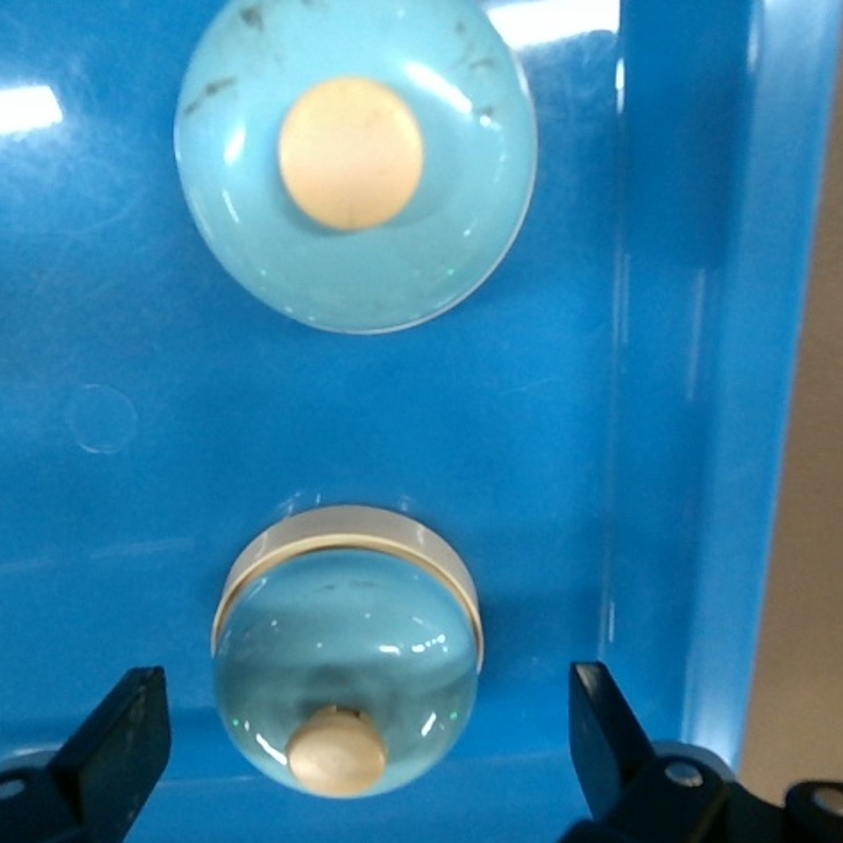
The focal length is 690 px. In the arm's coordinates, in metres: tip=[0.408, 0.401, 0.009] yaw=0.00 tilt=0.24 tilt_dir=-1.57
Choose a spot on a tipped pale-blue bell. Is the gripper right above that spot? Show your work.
Tipped pale-blue bell: pixel (346, 654)
Spot straight below the gripper: (368, 677)
Offset right in the picture ≈ -0.002 m
Offset up in the picture ≈ 0.025 m
Picture right, in the arm's axes = (cos(yaw), sin(yaw)) = (cos(0.00), sin(0.00)) = (1.000, 0.000)
Picture up, in the arm's axes = (-sin(yaw), cos(yaw)) = (0.000, 1.000)
Move = offset right × picture right + offset up × picture up = -0.002 × (1.000, 0.000) + 0.025 × (0.000, 1.000) = (-0.002, 0.025) m
New position = tip + move = (0.408, 0.401) + (-0.002, 0.025) = (0.406, 0.426) m
Distance to move = √((-0.002)² + 0.025²) = 0.025 m
Lined up (within 0.02 m)? 0.025 ≥ 0.02, so no
